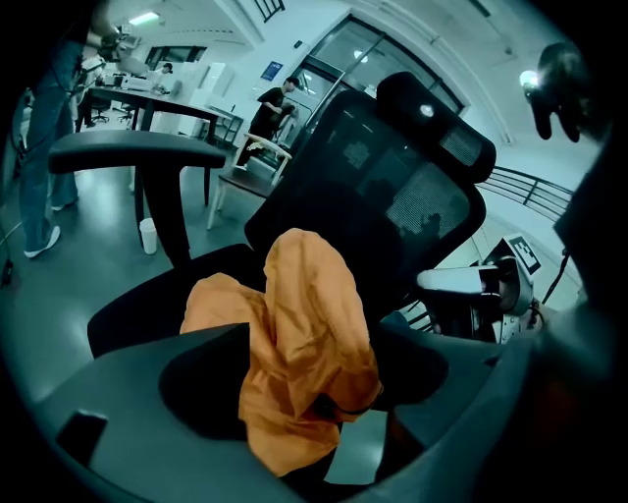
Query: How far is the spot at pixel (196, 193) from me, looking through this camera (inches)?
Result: 44.0 inches
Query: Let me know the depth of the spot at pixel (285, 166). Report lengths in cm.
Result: 108.8 centimeters
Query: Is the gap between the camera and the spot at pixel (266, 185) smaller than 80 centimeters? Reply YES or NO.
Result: NO
